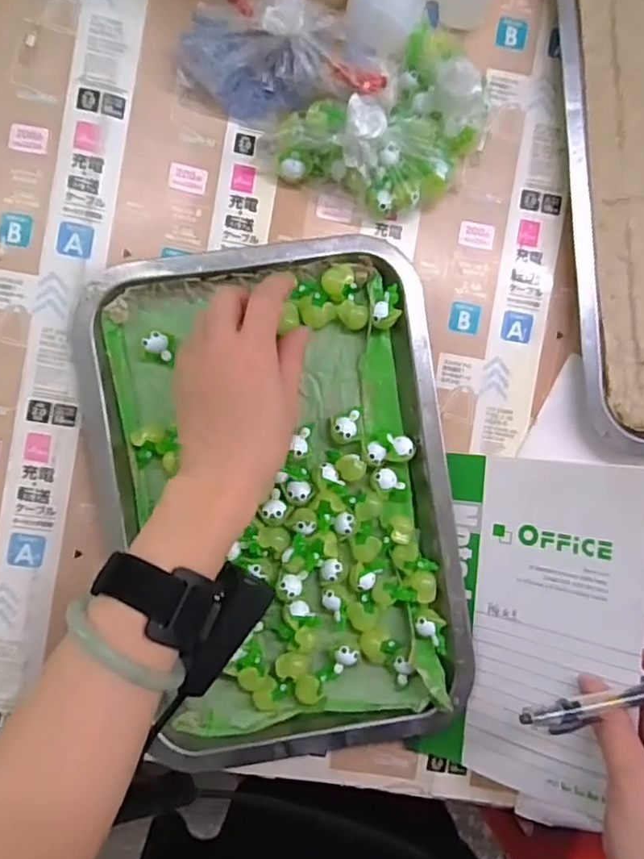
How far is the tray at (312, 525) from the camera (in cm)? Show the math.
Edge pixels: (231, 248), (302, 758)
Physical span ≈ 32.6 cm
Span in the image = √((302 - 231)² + (758 - 248)²) = 515 px
Focal length ≈ 600 px
Distance from the camera = focal length · physical span / span in the image = 600 · 32.6 / 515 = 38.0 cm
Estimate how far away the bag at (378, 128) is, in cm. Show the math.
Edge pixels: (279, 182), (467, 56)
Physical span ≈ 13.8 cm
Span in the image = √((467 - 279)² + (182 - 56)²) = 226 px
Distance from the camera = focal length · physical span / span in the image = 600 · 13.8 / 226 = 36.6 cm
